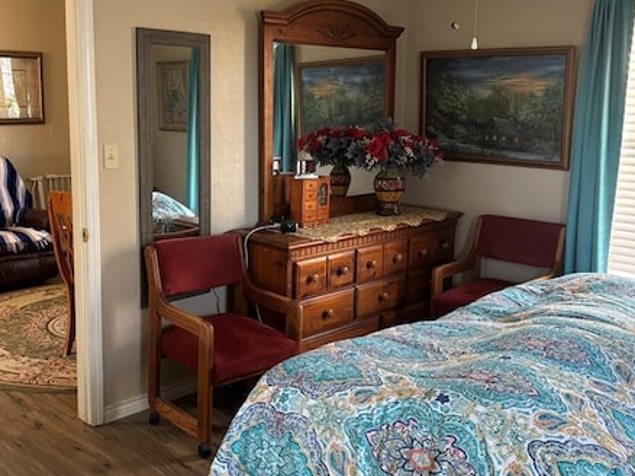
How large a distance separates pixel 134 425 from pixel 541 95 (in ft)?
9.63

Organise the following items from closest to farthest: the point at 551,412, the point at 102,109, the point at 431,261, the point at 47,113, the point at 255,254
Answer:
the point at 551,412 → the point at 102,109 → the point at 255,254 → the point at 431,261 → the point at 47,113

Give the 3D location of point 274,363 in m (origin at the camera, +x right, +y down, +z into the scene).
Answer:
(-0.20, 0.58, 3.19)

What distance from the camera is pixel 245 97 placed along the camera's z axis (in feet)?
12.1

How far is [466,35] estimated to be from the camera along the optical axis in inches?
172

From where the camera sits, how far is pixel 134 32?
311cm

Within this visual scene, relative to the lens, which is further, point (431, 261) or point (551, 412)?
point (431, 261)

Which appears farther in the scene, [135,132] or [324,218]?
[324,218]

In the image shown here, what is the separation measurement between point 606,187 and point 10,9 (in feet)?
17.5

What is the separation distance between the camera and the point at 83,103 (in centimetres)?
298

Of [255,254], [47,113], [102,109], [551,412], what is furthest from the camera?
[47,113]

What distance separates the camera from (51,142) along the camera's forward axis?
260 inches

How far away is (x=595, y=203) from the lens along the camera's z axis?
3.91 m

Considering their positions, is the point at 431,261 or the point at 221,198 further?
the point at 431,261

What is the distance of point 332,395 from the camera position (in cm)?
197

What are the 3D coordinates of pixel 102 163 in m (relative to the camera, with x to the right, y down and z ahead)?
(-1.00, -0.35, 3.10)

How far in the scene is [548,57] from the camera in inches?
158

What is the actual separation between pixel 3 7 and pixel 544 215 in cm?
509

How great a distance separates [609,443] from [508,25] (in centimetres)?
308

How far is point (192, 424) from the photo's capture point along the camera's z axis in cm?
318

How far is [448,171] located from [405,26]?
3.41 ft

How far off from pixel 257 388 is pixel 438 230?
253cm

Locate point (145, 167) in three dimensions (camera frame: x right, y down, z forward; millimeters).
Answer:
(-834, -341, 3243)
